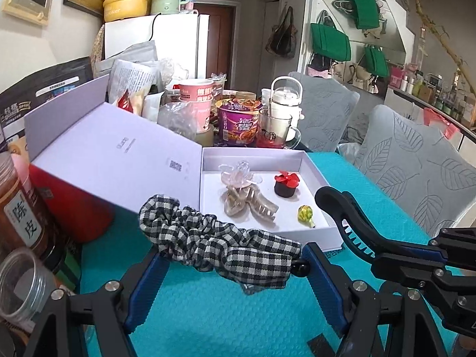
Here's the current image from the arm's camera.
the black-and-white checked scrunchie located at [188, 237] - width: 0.027 meters
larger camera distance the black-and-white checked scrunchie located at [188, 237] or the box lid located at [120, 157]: the box lid
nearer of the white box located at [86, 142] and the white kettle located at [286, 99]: the white box
